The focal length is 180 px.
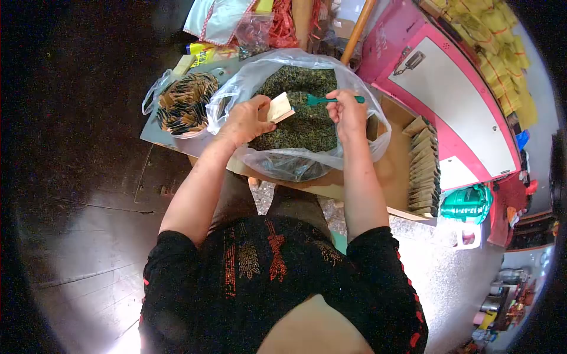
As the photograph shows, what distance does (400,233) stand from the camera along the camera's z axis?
42.96 inches

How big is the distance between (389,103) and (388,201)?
1.130 ft

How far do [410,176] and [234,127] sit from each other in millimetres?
569

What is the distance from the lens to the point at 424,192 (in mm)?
438

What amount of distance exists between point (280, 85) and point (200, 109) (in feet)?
0.657

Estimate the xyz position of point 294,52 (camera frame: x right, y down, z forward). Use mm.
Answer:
(14, -296, 364)

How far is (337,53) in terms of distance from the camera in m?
0.721

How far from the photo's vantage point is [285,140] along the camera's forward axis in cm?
37.6

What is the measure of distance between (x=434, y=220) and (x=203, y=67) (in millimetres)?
976

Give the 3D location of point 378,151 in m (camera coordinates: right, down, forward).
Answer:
(0.184, -0.049, 0.336)

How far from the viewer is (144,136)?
1.313ft

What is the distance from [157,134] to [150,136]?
3.0 centimetres

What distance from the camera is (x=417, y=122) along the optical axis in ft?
1.584

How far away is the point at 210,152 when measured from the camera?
0.271 m

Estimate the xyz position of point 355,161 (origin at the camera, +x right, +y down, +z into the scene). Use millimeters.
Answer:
(123, -25, 315)

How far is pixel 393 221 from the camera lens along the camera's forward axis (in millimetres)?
1101

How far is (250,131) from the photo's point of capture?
0.309 m

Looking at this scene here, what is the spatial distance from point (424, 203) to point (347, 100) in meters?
0.392
